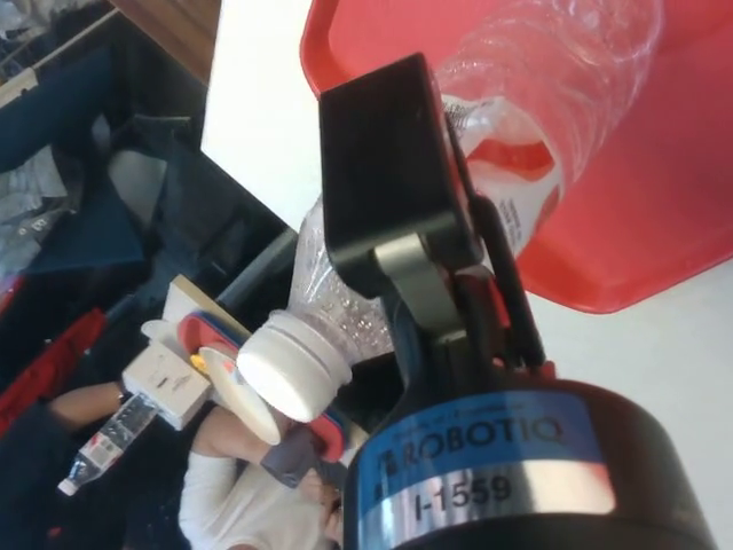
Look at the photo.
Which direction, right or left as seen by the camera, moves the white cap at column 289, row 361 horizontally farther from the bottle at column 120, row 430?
Right
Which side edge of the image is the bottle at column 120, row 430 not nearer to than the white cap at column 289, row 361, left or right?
Right
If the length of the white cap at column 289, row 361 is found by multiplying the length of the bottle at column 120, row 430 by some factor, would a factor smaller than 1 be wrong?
No
